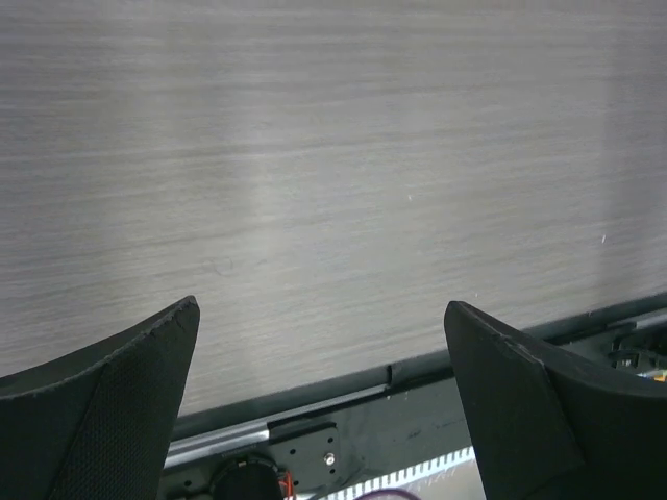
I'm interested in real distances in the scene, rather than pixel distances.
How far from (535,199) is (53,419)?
1.550 feet

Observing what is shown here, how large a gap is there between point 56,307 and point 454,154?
368 millimetres

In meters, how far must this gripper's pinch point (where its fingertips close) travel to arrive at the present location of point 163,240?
0.222

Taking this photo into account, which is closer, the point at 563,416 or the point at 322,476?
the point at 563,416

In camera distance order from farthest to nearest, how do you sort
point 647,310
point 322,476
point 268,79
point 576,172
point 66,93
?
point 647,310 → point 576,172 → point 322,476 → point 268,79 → point 66,93

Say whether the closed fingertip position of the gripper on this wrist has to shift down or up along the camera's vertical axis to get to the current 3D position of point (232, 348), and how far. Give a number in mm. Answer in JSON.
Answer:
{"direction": "down", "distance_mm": 68}

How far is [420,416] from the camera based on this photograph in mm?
462

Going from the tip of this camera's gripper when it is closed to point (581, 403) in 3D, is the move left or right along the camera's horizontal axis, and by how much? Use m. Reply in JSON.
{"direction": "right", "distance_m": 0.046}

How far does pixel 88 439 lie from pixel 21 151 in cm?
28.1

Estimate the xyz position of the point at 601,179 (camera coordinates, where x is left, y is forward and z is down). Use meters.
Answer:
(-0.314, 0.476, -0.085)

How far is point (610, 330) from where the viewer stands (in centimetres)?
54.3

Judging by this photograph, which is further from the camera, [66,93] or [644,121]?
[644,121]

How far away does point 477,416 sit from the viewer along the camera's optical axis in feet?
0.385

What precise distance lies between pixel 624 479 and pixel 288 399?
36.5 cm

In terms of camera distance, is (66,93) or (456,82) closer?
(66,93)

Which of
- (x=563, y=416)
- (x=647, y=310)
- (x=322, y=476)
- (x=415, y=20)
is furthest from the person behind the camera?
(x=647, y=310)

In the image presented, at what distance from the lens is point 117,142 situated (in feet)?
0.973

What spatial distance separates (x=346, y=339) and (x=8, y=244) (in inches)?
11.27

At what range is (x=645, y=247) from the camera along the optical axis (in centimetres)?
53.4

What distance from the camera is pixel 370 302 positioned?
0.406m

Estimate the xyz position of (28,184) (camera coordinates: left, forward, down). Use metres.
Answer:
(0.215, 0.284, -0.047)

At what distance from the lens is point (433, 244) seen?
1.361ft

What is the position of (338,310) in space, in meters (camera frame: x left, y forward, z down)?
(-0.004, 0.396, 0.057)

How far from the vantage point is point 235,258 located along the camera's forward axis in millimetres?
348

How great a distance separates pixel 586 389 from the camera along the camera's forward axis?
0.226 ft

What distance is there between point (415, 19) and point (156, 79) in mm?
221

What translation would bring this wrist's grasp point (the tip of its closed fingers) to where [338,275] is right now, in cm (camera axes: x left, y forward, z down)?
(-0.7, 23.7, 0.4)
